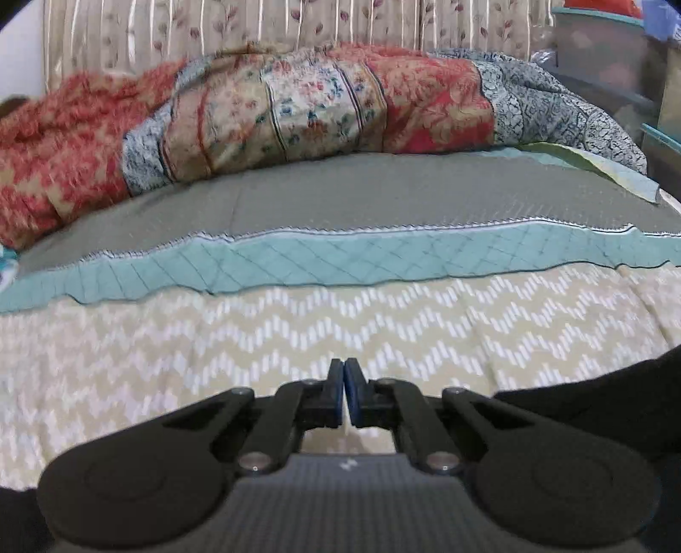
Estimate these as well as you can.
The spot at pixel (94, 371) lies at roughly 7.6 in from the camera.
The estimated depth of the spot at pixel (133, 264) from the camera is 12.0 in.
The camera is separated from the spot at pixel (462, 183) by 16.3 in.
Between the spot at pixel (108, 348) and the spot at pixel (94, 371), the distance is 1.1 in.
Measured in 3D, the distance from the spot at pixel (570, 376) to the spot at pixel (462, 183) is 12.4 in.
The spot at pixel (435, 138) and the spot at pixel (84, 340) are 22.3 in apart.
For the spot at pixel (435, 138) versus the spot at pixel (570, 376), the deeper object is the spot at pixel (435, 138).
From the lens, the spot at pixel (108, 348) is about 8.4 in away.
